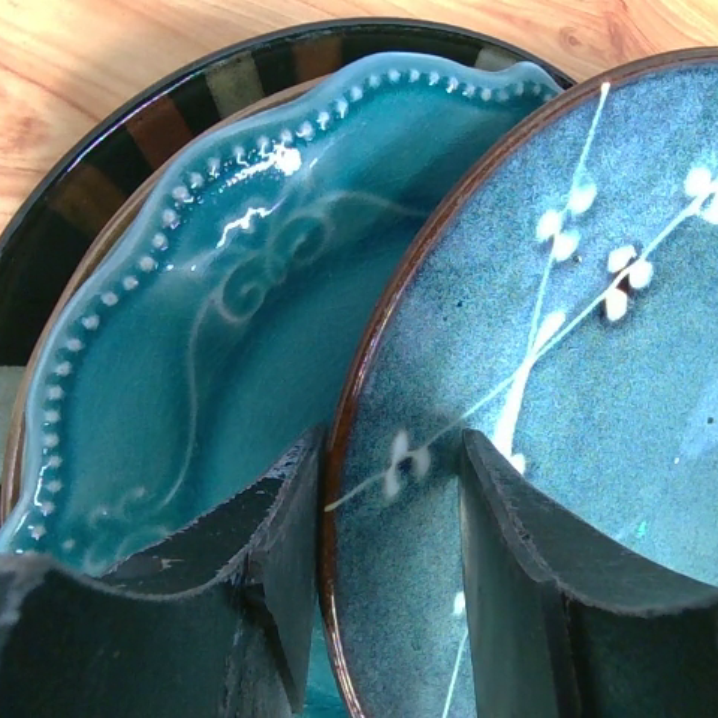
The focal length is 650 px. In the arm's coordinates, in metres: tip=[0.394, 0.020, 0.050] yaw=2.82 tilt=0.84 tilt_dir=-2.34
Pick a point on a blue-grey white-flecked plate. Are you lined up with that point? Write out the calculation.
Blue-grey white-flecked plate: pixel (675, 307)
Spot straight below the gripper: (393, 440)
Offset right in the picture ≈ 0.077 m
Offset up in the picture ≈ 0.030 m
Picture right, in the arm's axes = (cos(yaw), sin(yaw)) = (cos(2.82), sin(2.82)) = (-0.949, 0.316)
Picture up, in the arm's axes = (-sin(yaw), cos(yaw)) = (-0.316, -0.949)
Move = offset right × picture right + offset up × picture up = 0.077 × (-0.949, 0.316) + 0.030 × (-0.316, -0.949) = (-0.083, -0.004) m
Goal = tip + move = (0.394, 0.020) + (-0.083, -0.004) = (0.311, 0.016) m
Length of the move = √((-0.083)² + (-0.004)²) = 0.083 m
Lined up (within 0.02 m)? 0.083 ≥ 0.02, so no
